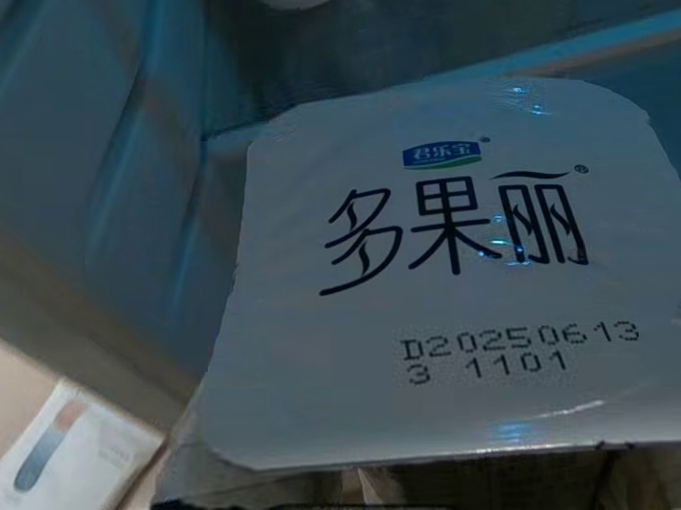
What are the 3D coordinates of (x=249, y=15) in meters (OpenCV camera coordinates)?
(-0.038, -0.100, 0.263)

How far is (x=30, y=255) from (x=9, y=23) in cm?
5.2

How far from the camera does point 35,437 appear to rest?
426mm

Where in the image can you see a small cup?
(480, 280)

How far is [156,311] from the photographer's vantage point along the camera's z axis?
186mm

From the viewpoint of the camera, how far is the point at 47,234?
0.482ft

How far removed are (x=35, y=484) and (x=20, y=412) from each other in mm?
59

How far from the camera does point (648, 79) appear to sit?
37.7 cm

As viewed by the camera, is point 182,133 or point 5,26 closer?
point 5,26

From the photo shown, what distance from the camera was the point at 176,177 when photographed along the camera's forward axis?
206 millimetres

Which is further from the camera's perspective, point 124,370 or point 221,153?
point 221,153

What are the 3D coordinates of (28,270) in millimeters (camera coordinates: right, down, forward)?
(-69, 3, 144)

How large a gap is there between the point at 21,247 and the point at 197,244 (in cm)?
7.7

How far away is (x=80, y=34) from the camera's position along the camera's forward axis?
6.63 inches

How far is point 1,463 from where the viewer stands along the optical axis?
0.424 m

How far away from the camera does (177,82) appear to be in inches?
8.47

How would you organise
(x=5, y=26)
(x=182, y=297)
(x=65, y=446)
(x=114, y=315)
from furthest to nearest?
1. (x=65, y=446)
2. (x=182, y=297)
3. (x=114, y=315)
4. (x=5, y=26)

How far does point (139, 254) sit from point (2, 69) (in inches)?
2.35
